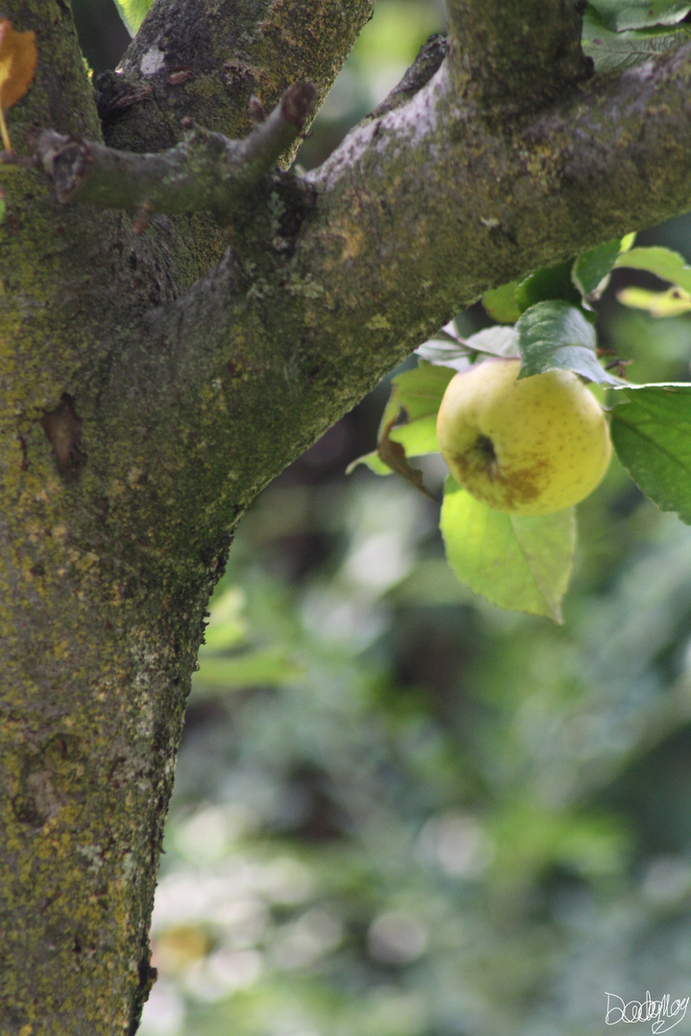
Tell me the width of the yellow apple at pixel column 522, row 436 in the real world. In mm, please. About 66 millimetres
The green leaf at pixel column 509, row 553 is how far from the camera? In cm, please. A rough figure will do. About 57 centimetres
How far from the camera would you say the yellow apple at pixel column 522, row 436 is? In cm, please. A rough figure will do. About 52 centimetres
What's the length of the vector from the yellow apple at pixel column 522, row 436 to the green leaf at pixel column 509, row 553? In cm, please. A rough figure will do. About 7 centimetres
